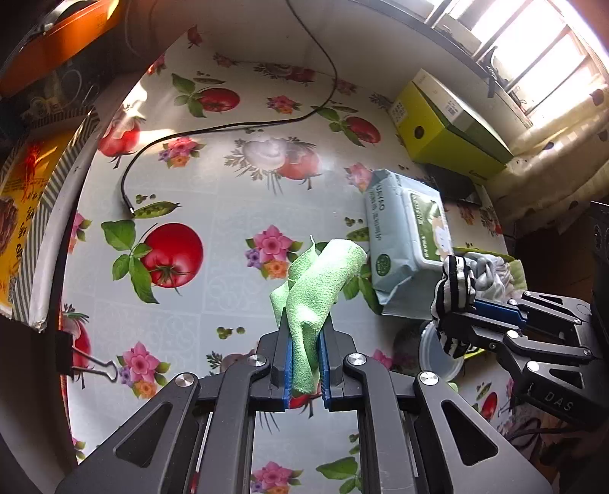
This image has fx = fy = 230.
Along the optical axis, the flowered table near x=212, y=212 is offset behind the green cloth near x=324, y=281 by 12.8cm.
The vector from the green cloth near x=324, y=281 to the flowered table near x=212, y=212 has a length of 17.5cm.
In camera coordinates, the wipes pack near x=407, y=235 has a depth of 22.0cm.
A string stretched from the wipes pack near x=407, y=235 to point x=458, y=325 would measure 12.1cm.
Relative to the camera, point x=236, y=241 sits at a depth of 23.2cm.
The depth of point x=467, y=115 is 25.0cm.
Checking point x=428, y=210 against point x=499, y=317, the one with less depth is point x=499, y=317.
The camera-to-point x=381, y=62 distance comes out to 33.4cm.
